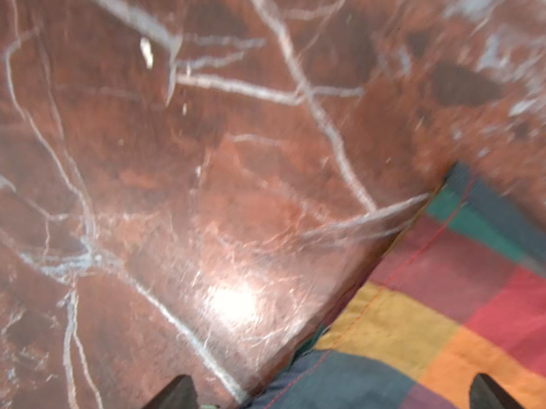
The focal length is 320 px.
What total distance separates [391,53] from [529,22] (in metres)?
0.049

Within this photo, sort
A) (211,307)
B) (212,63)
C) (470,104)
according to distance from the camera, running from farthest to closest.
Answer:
(211,307) > (212,63) > (470,104)

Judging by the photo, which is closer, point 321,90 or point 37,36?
point 321,90

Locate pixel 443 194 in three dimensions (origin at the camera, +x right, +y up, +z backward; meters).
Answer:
(0.066, 0.003, -0.112)

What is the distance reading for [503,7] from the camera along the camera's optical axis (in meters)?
0.101

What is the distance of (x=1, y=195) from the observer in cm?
16.6

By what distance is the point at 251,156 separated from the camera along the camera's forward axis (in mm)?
134

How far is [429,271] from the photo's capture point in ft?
0.378

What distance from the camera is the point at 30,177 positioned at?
0.160 metres

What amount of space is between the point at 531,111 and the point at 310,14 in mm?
90

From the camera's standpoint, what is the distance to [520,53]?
4.00 inches

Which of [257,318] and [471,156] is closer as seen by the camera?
[471,156]

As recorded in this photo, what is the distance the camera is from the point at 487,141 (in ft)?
0.361

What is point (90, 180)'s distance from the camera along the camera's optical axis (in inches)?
6.06

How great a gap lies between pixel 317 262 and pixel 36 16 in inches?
5.61

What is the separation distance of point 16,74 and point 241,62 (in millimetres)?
93

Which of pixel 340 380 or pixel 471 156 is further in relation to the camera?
pixel 340 380

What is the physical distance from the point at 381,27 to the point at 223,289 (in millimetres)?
121

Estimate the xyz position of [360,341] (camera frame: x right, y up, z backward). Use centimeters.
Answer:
(3.9, -5.6, -13.3)

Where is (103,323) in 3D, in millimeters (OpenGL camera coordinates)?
(-78, -54, -169)

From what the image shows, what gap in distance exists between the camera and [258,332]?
151mm

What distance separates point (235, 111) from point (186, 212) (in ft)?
0.151

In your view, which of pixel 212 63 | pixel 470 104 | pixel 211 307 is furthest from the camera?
pixel 211 307
